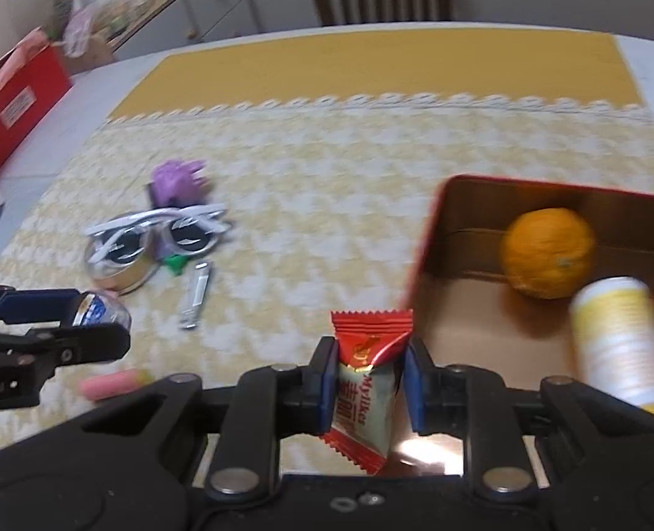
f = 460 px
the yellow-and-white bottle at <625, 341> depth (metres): 0.19
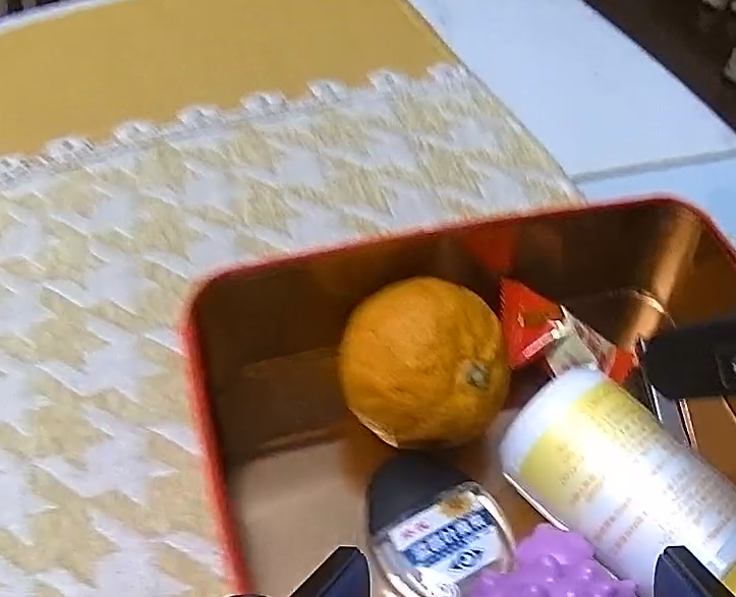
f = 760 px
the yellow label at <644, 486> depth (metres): 0.19
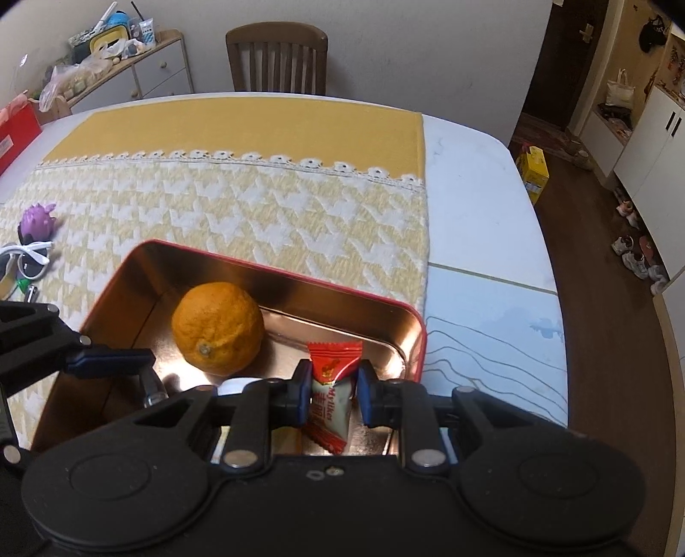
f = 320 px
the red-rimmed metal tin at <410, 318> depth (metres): 0.16
